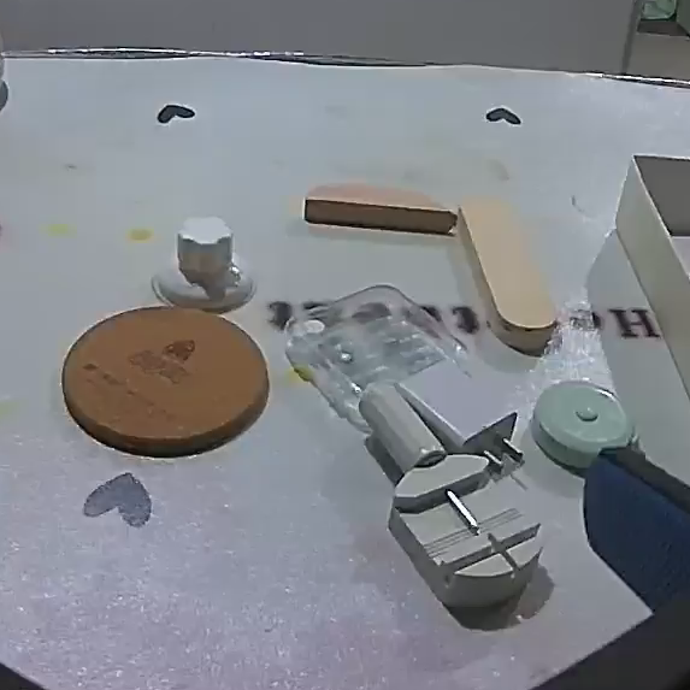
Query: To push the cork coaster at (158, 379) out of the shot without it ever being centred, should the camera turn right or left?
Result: right
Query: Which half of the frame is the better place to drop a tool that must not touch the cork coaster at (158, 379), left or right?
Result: right
